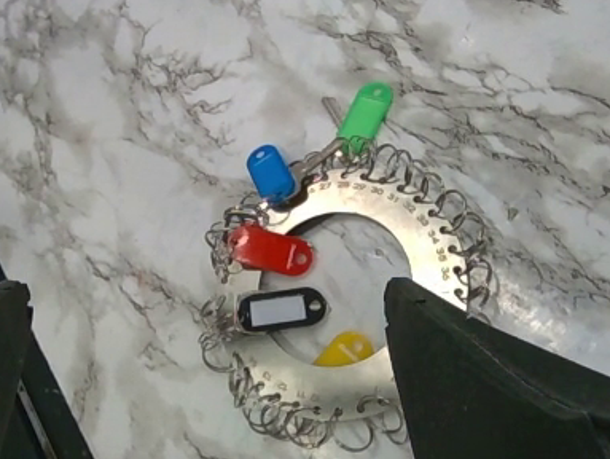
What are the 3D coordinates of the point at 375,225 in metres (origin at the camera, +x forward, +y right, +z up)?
(0.356, 0.038, 0.002)

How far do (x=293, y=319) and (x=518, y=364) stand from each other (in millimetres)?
257

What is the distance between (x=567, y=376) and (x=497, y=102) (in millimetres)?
284

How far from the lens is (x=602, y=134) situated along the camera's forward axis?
0.324 meters

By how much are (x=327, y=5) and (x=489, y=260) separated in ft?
0.674

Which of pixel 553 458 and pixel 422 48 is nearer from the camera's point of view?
pixel 553 458

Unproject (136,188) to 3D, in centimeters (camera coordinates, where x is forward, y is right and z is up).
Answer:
(43.7, -12.1, 2.9)

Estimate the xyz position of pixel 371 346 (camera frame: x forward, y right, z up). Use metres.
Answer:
(0.334, 0.034, -0.061)

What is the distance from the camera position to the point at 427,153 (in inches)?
14.06

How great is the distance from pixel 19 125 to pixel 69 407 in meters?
0.255

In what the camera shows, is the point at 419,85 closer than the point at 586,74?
No

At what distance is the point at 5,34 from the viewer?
57.1cm

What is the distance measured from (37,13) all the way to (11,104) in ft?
0.319

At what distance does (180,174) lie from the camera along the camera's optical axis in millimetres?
424

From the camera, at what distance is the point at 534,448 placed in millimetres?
80

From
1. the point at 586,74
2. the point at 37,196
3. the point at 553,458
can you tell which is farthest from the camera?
the point at 37,196

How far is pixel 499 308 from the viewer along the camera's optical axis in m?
0.316

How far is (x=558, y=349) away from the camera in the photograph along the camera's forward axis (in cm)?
30.1

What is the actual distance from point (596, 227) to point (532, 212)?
29mm

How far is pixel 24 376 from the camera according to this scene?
1.402 ft

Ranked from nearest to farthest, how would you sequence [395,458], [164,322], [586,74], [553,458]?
[553,458], [395,458], [586,74], [164,322]

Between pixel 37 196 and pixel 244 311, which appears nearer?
pixel 244 311

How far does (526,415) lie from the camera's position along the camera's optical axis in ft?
0.270
